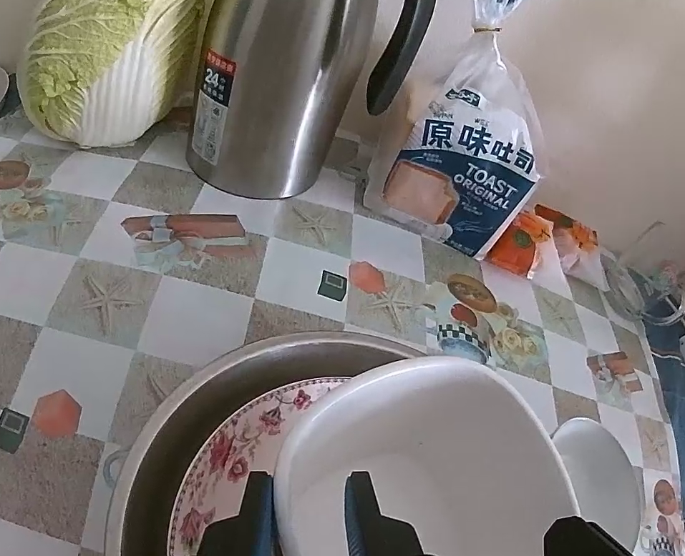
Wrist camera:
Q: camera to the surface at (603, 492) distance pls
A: approx. 26.0 centimeters
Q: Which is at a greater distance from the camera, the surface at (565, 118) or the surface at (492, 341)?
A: the surface at (565, 118)
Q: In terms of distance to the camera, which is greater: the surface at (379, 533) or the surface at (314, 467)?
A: the surface at (314, 467)
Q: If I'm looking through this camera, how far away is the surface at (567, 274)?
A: approx. 47.2 centimeters
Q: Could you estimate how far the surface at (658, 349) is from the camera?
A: approx. 47.1 centimeters
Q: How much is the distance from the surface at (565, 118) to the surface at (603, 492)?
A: approx. 39.5 centimeters
